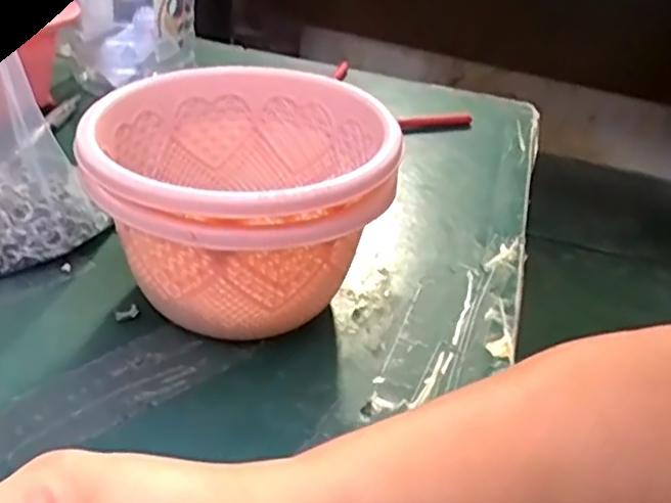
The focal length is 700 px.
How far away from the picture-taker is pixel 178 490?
0.177m

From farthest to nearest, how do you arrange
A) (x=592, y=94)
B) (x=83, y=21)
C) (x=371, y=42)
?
(x=371, y=42), (x=592, y=94), (x=83, y=21)

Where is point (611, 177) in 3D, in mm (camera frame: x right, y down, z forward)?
(835, -225, 2117)

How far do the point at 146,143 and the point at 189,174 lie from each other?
0.034 m

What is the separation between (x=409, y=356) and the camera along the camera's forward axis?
1.182ft

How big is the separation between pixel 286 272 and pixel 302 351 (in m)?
0.062

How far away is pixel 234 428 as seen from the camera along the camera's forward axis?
31.1cm

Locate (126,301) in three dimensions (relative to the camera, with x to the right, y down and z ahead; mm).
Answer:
(-110, 26, 367)

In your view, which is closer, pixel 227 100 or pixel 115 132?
pixel 115 132

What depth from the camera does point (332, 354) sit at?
0.358m

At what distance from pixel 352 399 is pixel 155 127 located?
0.178 m

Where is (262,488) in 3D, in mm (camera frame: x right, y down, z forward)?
(-20, 65, 192)

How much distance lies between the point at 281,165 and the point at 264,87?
0.152ft

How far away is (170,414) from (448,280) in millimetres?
187

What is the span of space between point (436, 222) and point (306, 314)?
0.502 feet

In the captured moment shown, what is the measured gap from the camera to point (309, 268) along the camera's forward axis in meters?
0.317

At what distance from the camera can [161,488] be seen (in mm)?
175

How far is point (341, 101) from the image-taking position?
372 millimetres

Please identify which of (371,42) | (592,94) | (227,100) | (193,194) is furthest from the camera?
(371,42)

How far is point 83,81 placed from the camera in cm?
57.2

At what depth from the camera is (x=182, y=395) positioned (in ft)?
1.061

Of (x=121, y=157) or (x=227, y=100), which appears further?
(x=227, y=100)

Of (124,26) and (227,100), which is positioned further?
(124,26)
